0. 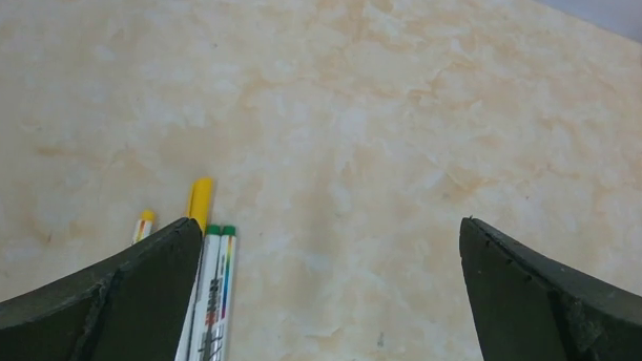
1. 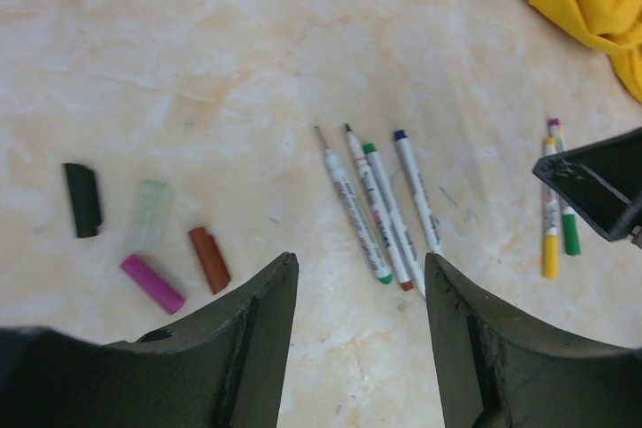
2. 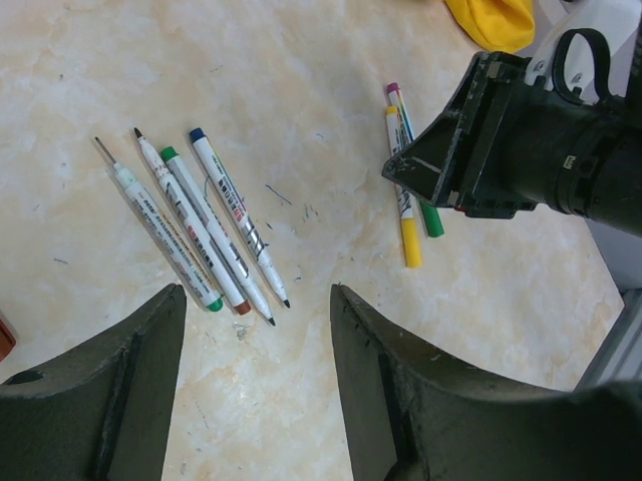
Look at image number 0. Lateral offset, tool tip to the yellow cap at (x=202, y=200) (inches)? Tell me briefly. Should be 3.5 inches to the left.
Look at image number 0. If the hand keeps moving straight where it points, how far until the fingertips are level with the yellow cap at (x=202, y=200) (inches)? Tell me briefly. Roughly 4.3 inches ahead of the tips.
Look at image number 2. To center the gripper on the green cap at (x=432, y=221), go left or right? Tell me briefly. My answer: right.
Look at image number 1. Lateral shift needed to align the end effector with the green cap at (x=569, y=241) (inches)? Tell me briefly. My estimate is 8.3 inches to the right.
